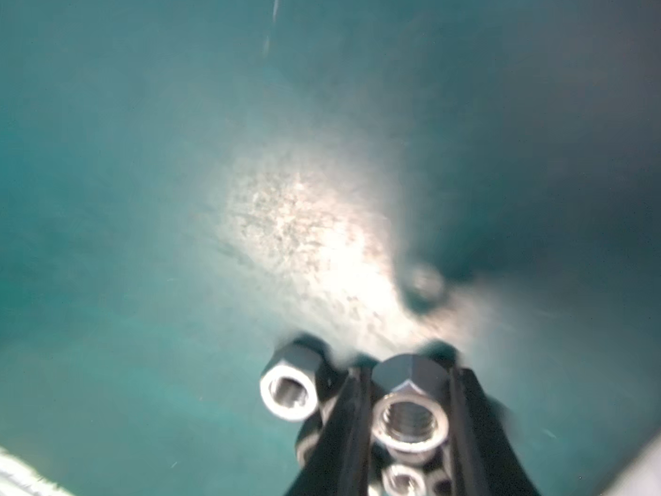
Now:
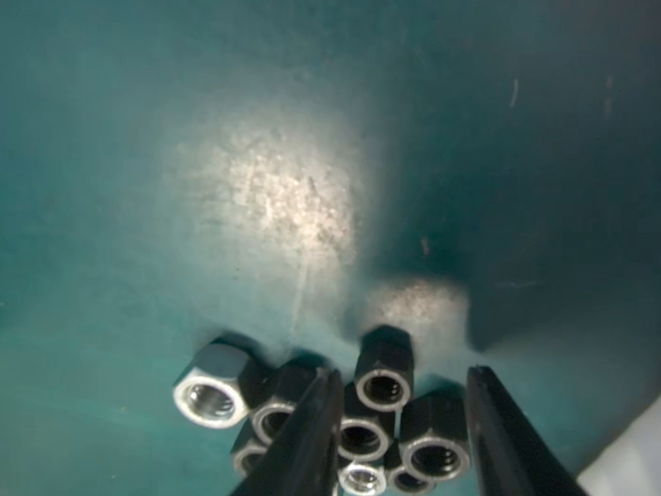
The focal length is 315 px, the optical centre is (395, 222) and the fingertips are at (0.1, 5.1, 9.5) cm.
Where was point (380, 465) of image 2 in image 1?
[420, 468]
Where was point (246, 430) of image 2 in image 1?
[312, 422]
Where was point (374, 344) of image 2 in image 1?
[423, 356]
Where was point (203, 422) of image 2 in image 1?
[281, 412]
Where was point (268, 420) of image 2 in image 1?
[331, 412]
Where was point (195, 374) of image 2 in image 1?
[280, 367]
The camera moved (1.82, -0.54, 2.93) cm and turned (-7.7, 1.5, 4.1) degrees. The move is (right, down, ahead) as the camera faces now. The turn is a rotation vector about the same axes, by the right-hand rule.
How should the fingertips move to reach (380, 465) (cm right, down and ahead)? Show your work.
Same point in image 1: (420, 468)
Lens distortion: small
Without the rotation = (420, 468) rotated by (7.7, -1.5, -4.1) degrees = (424, 404)
Parallax in y = 404 - 465 = -61 px
Pixels from centre = 404 - 222 = 182 px
Depth = (focal length · move down - pixels from centre · move ahead) / parallax = (315 · (-0.54) - 182 · 2.93) / (-61) = (-170.1 - 533.26) / (-61) = -703.36 / (-61) = 11.5 cm
Right of the camera ≈ -0.5 cm
Down from the camera ≈ 8.3 cm
Offset = (right, down, depth) - fingertips = (-0.5, 8.3, 11.5) - (0.1, 5.1, 9.5) = (-0.6, 3.2, 2.0) cm
Between the fingers? no
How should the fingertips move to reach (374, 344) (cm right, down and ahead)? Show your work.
Same point in image 1: (423, 356)
Lens distortion: small
Without the rotation = (423, 356) rotated by (7.7, -1.5, -4.1) degrees = (421, 306)
Parallax in x = 421 - 374 = 47 px
Pixels from centre = 421 - 395 = 26 px
Depth = (focal length · move right - pixels from centre · move ahead) / parallax = (315 · 1.82 - 26 · 2.93) / 47 = (573.3 - 76.18) / 47 = 497.12 / 47 = 10.6 cm
Right of the camera ≈ -0.7 cm
Down from the camera ≈ 3.8 cm
Offset = (right, down, depth) - fingertips = (-0.7, 3.8, 10.6) - (0.1, 5.1, 9.5) = (-0.8, -1.3, 1.1) cm
Between the fingers? no
